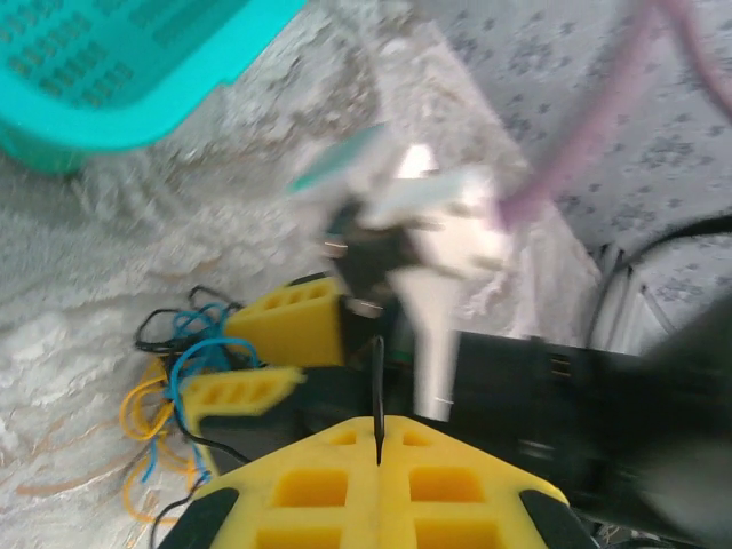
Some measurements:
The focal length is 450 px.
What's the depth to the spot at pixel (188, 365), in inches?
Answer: That's 7.9 in.
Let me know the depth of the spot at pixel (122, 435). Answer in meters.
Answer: The spot at pixel (122, 435) sits about 0.201 m away.
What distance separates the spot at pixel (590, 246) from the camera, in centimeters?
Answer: Roughly 59.2 cm from the viewpoint.
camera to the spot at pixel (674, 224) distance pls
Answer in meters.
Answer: Depth: 0.524 m.
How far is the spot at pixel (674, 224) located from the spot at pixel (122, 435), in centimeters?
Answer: Roughly 58.5 cm.
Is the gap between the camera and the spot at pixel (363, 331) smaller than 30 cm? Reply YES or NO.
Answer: YES.
